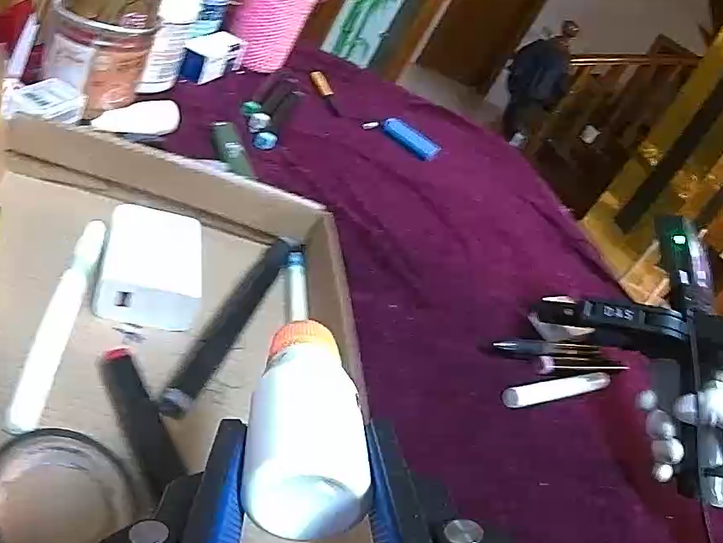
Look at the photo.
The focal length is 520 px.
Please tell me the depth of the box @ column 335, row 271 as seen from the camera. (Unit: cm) Around 27.8 centimetres.
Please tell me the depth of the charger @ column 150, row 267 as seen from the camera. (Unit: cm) Around 23.4 centimetres.
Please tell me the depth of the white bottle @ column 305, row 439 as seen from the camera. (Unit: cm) Around 10.2 centimetres.
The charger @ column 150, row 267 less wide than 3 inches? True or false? True.
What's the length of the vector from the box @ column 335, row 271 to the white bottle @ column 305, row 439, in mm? Around 182 millimetres.
